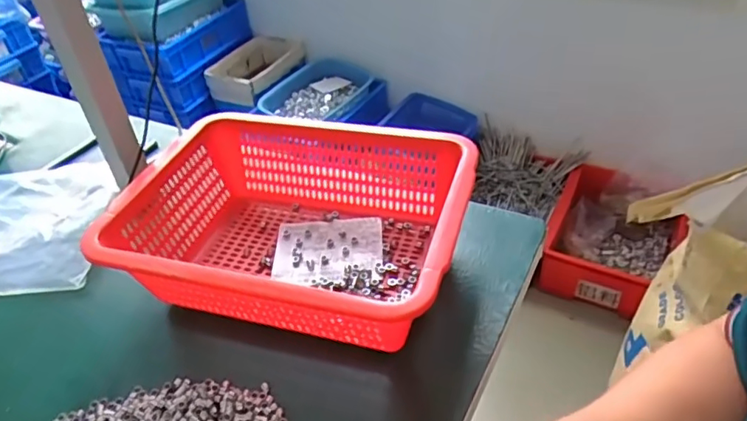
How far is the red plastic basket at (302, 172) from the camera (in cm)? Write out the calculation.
Edge pixels: (117, 194), (450, 267)
Real size ≈ 31.7 cm
Size in pixels = sqrt((450 - 117)^2 + (267 - 194)^2) = 341 px
Focal length ≈ 560 px
Distance from the camera = focal length * real size / size in pixels = 560 * 31.7 / 341 = 52.1 cm
